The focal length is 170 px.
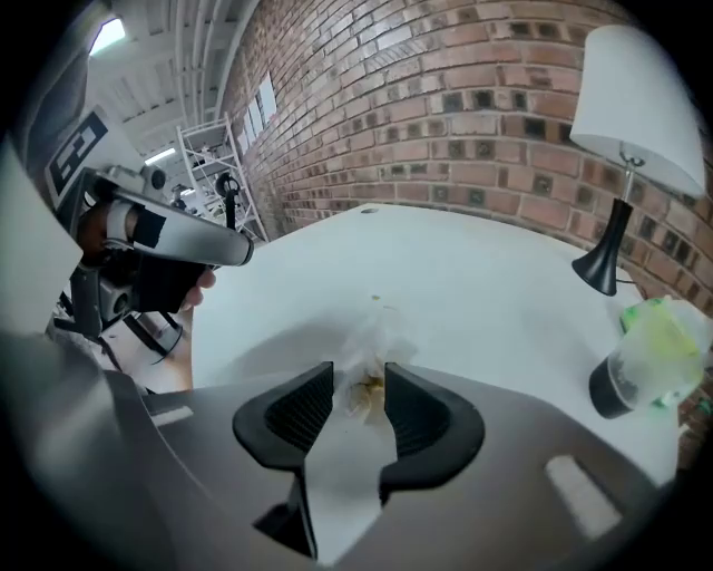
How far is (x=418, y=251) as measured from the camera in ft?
0.86

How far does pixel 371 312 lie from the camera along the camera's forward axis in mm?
174

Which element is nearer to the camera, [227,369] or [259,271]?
[227,369]

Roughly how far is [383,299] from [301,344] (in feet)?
0.33

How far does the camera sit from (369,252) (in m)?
0.28

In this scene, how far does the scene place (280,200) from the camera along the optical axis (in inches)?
47.50

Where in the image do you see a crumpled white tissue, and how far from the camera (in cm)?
(374, 340), 14.6 cm

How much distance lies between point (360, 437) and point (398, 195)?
23.15 inches

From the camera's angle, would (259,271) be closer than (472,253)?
No

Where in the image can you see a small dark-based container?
(611, 387)

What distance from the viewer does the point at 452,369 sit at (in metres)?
0.11

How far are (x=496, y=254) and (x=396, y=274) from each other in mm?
174

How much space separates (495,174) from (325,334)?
476mm

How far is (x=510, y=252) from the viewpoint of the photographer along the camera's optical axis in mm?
222

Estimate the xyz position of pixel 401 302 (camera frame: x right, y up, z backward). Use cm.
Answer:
(4.8, -2.3, -17.9)

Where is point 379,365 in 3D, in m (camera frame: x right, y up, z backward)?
(0.017, -0.068, -0.127)

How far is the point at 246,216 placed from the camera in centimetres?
189.0

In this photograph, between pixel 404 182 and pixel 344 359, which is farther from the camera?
pixel 404 182

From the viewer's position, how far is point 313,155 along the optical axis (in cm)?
67.9
